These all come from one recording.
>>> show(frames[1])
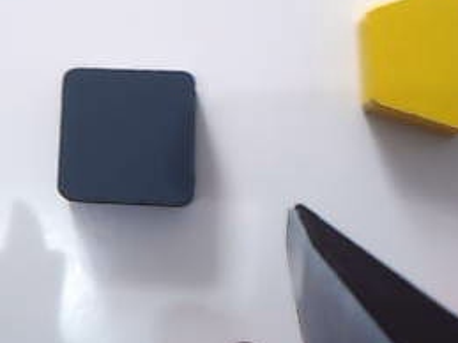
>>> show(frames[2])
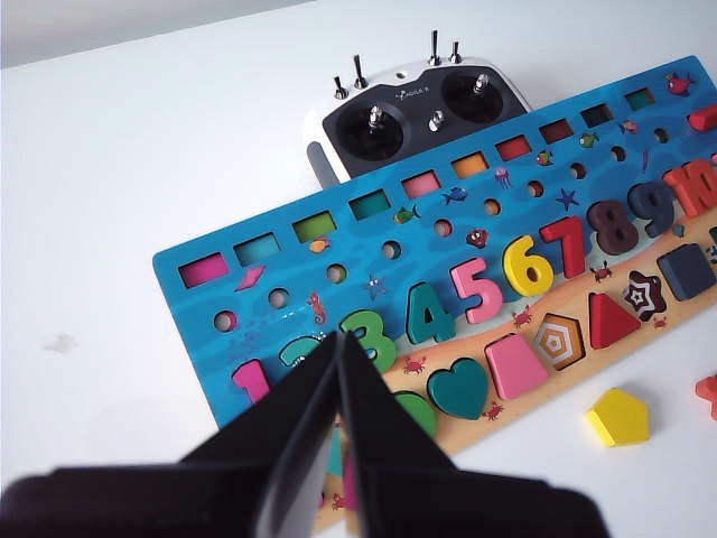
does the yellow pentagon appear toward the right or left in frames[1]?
Right
